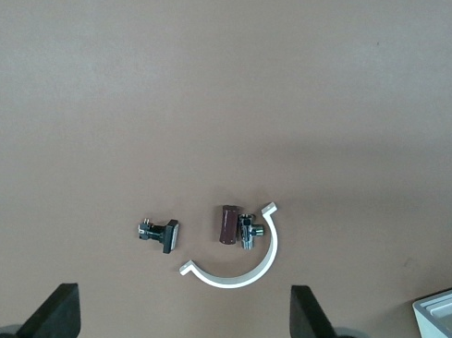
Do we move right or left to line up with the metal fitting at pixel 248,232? right
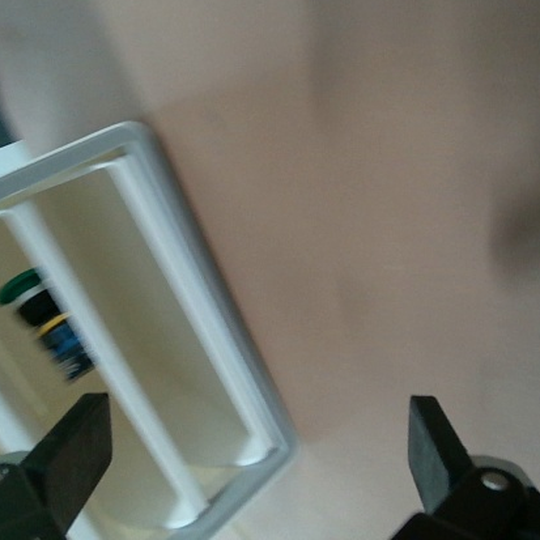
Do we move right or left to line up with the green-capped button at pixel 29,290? left
